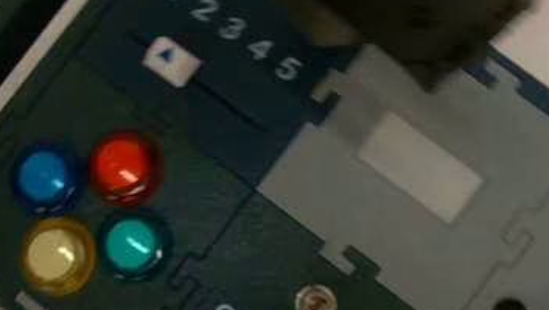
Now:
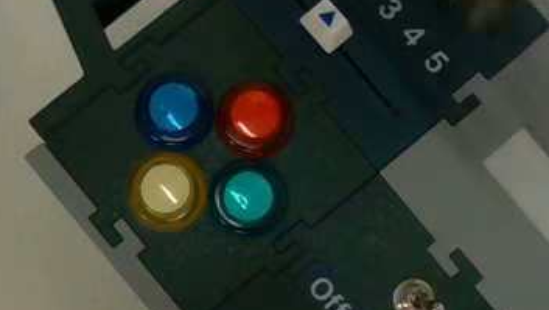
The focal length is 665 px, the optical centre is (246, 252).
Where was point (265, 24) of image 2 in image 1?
[114, 73]
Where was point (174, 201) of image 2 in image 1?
[66, 264]
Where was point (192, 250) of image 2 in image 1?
[92, 305]
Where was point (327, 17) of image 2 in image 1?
[166, 55]
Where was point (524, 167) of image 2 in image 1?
[399, 149]
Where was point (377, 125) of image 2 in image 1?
[243, 144]
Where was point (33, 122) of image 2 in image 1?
out of view
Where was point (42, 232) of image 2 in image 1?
out of view
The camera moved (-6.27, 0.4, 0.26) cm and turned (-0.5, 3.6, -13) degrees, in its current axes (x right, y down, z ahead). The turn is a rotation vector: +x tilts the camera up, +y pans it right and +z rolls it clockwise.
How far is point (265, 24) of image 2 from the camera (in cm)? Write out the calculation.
In image 1: (114, 73)
Lens distortion: small
Corrected for the turn = (114, 73) rotated by (0.5, -3.6, 13) degrees = (115, 34)
Shift in x = 115 − 265 = -150 px
Pixels from centre = 115 − 246 = -131 px
Depth = (focal length × move right − pixels from centre × move ahead) / shift = (665 × (-6.27) − (-131) × 0.26) / (-150) = (-4169.55 − (-34.06)) / (-150) = -4135.49 / (-150) = 27.6 cm
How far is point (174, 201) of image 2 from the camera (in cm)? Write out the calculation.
In image 1: (66, 264)
Lens distortion: small
Corrected for the turn = (66, 264) rotated by (0.5, -3.6, 13) degrees = (23, 212)
Shift in x = 23 − 174 = -151 px
Pixels from centre = 23 − 246 = -223 px
Depth = (focal length × move right − pixels from centre × move ahead) / shift = (665 × (-6.27) − (-223) × 0.26) / (-151) = (-4169.55 − (-57.98)) / (-151) = -4111.57 / (-151) = 27.2 cm
